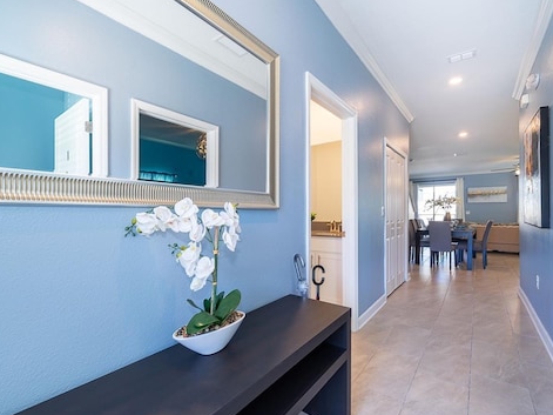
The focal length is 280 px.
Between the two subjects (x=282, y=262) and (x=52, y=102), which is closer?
(x=52, y=102)

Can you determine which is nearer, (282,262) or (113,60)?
(113,60)

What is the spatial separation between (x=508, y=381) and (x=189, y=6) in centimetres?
285

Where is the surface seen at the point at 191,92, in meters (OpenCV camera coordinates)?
(-0.36, -0.47, 1.12)

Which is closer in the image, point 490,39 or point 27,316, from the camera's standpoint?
point 27,316

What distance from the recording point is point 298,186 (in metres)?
1.79

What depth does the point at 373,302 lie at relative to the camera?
3.16 metres

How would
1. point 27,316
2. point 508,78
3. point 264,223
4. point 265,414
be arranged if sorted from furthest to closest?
point 508,78 → point 264,223 → point 265,414 → point 27,316

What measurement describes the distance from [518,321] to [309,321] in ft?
9.59

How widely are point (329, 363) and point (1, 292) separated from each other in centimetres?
125

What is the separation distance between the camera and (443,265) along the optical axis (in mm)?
6279

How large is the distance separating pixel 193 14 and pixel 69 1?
0.48 m

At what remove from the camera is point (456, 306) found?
3.46m

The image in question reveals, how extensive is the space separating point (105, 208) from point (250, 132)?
0.80 meters

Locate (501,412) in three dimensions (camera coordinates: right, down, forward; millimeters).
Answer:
(1248, 1148, 1648)

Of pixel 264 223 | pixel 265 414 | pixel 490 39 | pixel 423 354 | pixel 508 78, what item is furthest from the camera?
pixel 508 78

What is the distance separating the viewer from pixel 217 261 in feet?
3.81

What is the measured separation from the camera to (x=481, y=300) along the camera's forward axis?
12.1 feet

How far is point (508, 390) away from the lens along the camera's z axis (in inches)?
72.8

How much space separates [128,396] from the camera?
724 mm

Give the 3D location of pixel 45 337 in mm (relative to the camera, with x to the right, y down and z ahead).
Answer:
(-619, 347, 686)

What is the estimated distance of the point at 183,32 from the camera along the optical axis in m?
1.09

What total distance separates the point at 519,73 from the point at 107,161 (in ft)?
14.6
